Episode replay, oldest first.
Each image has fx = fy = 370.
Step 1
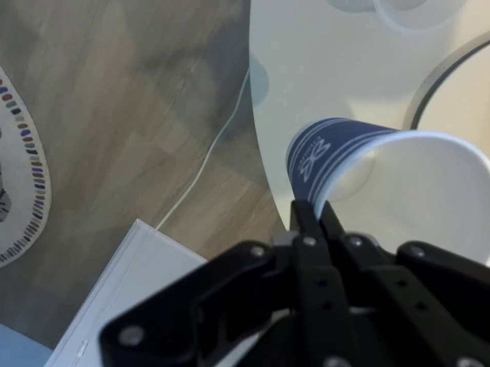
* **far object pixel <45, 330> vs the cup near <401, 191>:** pixel <45, 330>
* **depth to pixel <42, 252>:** 1.7 m
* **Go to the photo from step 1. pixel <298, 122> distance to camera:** 0.4 m
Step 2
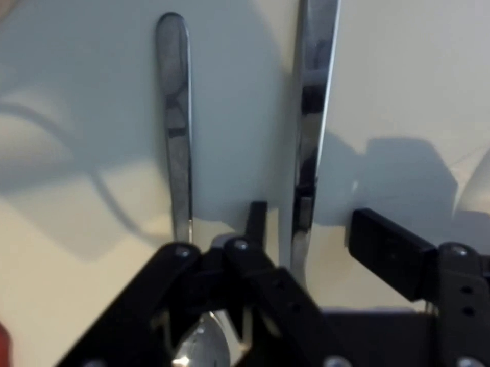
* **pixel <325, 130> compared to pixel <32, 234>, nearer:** pixel <325, 130>
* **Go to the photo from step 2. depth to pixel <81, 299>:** 0.2 m
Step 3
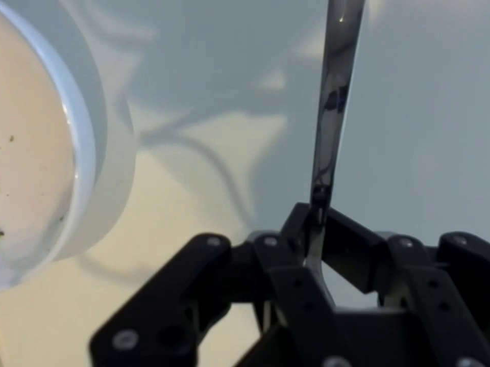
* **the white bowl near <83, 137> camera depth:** 0.2 m
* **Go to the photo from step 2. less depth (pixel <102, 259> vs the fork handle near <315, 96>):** the fork handle near <315, 96>
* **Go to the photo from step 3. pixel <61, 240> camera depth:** 0.2 m
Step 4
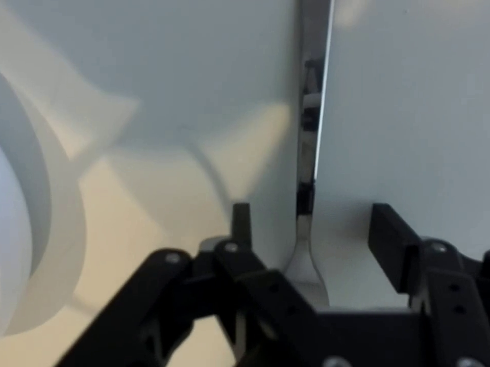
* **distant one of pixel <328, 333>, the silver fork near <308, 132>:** the silver fork near <308, 132>
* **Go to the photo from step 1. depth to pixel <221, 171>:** 1.3 m
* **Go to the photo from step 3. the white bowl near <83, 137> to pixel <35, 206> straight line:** 0.1 m
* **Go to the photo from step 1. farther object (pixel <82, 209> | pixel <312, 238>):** pixel <82, 209>
